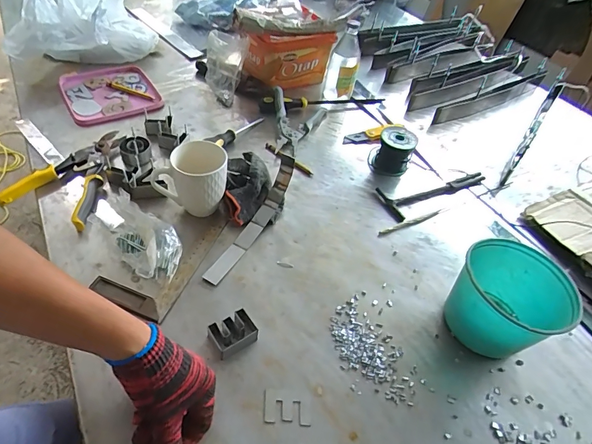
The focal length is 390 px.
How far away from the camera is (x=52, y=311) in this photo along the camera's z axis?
0.319m

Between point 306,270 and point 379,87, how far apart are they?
24.22 inches

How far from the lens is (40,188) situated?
62.8 centimetres

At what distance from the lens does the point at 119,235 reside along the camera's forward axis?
575 mm

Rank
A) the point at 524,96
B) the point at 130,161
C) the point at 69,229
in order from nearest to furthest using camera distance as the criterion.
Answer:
the point at 69,229 → the point at 130,161 → the point at 524,96

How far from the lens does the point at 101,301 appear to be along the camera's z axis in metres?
0.351

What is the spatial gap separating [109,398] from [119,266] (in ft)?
0.598

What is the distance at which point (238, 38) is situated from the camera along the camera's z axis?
88.0 centimetres

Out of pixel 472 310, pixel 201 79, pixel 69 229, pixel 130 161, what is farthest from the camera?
pixel 201 79

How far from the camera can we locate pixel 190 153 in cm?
58.2

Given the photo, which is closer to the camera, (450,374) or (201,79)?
(450,374)

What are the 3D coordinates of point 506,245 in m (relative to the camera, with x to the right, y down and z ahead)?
(0.278, 0.031, 0.543)

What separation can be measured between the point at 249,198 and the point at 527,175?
0.575 meters

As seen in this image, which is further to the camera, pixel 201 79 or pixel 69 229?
pixel 201 79

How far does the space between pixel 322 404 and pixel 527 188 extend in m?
0.607

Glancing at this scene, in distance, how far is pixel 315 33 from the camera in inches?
34.66

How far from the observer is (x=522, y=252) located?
0.534 m

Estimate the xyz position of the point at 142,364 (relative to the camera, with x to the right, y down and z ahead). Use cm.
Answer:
(-14.3, 13.3, 35.5)

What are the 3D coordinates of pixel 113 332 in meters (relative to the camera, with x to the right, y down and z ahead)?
(-0.165, 0.100, 0.342)

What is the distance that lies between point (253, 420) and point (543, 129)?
896mm

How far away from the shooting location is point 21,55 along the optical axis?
2.541 ft

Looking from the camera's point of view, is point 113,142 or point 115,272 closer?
point 115,272

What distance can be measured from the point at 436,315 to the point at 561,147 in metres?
0.582
